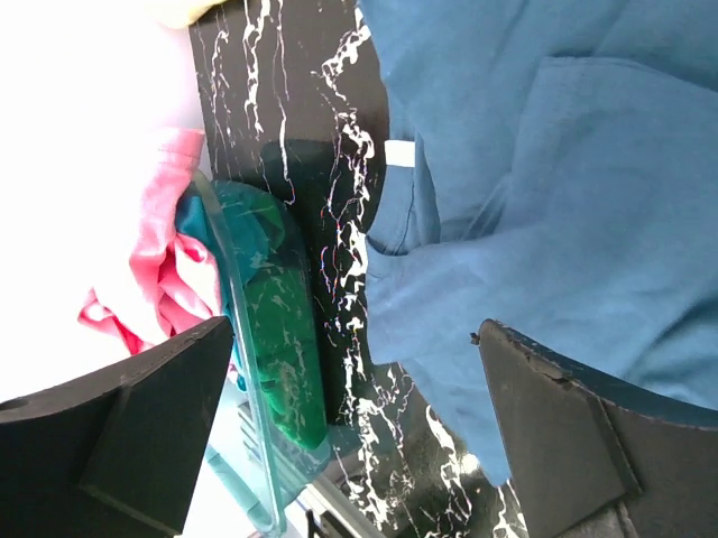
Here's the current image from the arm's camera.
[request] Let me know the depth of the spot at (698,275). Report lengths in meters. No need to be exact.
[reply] Depth: 0.16 m.
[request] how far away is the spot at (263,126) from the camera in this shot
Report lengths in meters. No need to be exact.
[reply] Somewhere near 0.36 m.
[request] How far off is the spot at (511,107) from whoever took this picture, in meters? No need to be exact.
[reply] Its depth is about 0.18 m.
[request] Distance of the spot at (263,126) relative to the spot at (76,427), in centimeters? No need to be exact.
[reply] Roughly 33 cm in a straight line.
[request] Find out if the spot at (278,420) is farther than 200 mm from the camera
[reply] Yes
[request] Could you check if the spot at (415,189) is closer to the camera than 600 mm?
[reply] Yes
